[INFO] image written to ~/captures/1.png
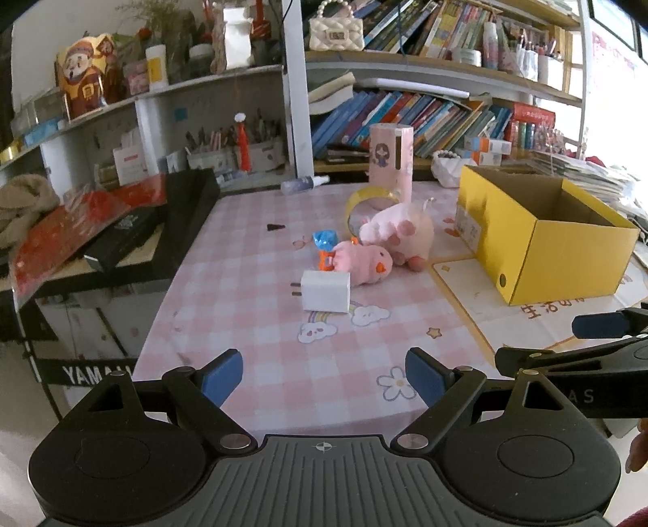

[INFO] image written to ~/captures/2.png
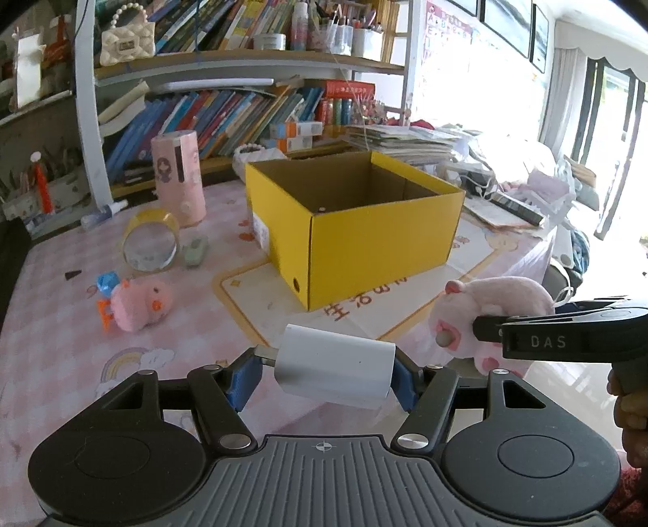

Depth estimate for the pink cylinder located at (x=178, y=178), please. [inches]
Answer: 17.2 inches
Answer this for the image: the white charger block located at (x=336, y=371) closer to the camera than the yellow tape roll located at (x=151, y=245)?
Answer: yes
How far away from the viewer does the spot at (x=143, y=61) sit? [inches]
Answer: 16.6 inches
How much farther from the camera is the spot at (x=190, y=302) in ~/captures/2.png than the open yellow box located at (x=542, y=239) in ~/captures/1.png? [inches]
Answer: 2.9 inches
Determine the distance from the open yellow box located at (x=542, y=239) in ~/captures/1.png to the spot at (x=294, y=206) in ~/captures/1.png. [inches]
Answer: 18.4 inches
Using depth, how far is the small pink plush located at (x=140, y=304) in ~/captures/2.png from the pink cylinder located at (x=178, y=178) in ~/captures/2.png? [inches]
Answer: 9.9 inches
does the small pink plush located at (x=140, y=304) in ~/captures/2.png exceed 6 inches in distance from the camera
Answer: yes
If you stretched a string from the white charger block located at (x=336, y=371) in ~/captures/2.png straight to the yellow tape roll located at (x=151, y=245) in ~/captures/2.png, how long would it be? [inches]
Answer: 15.5 inches
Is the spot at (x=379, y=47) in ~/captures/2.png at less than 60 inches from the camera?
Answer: yes
